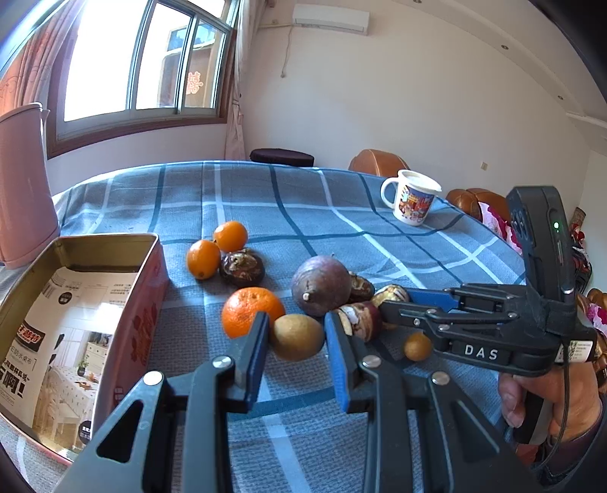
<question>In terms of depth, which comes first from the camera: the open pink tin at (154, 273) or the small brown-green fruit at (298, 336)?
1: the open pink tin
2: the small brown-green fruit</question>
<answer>2</answer>
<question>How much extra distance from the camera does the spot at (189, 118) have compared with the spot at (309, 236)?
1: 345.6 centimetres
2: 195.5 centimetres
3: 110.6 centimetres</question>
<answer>3</answer>
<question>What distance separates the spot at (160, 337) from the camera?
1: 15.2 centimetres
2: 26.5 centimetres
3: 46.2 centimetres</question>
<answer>1</answer>
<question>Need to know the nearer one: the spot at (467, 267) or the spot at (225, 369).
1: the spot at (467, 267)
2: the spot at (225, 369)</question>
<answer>2</answer>
